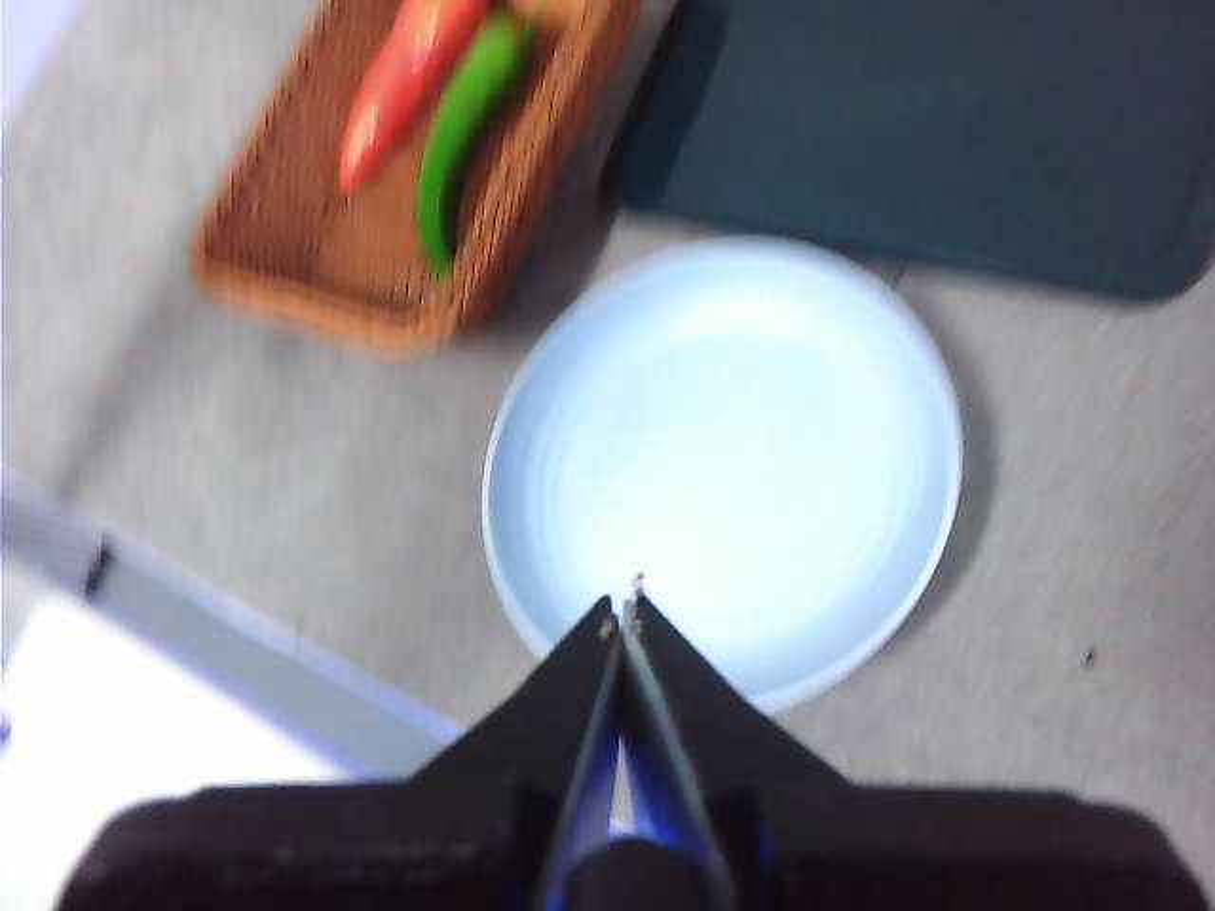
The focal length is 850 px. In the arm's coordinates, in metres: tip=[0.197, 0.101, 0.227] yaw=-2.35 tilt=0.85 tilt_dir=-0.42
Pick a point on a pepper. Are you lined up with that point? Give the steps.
Pepper: at (460, 130)
Spot straight below the gripper: (845, 761)
Error right in the image: about -0.164 m
Error up in the image: about 0.315 m
Image right, in the arm's axes = (cos(yaw), sin(yaw)) = (cos(-2.35), sin(-2.35)) = (-0.703, -0.711)
Image up, in the arm's axes = (-sin(yaw), cos(yaw)) = (0.711, -0.703)
Move = error right * image right + error up * image up = -0.164 * (-0.703, -0.711) + 0.315 * (0.711, -0.703) = (0.339, -0.105) m
Goal = tip + move = (0.197, 0.101) + (0.339, -0.105) = (0.536, -0.004) m
Distance to move = sqrt(0.339^2 + (-0.105)^2) = 0.355 m
Lined up (within 0.02 m)? 0.355 >= 0.02, so no
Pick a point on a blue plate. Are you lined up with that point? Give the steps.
Blue plate: at (722, 458)
Spot straight below the gripper: (845, 761)
Error right in the image: about -0.039 m
Error up in the image: about 0.122 m
Image right, in the arm's axes = (cos(yaw), sin(yaw)) = (cos(-2.35), sin(-2.35)) = (-0.703, -0.711)
Image up, in the arm's axes = (-sin(yaw), cos(yaw)) = (0.711, -0.703)
Move = error right * image right + error up * image up = -0.039 * (-0.703, -0.711) + 0.122 * (0.711, -0.703) = (0.114, -0.058) m
Goal = tip + move = (0.197, 0.101) + (0.114, -0.058) = (0.311, 0.043) m
Distance to move = sqrt(0.114^2 + (-0.058)^2) = 0.128 m
Lined up (within 0.02 m)? 0.128 >= 0.02, so no
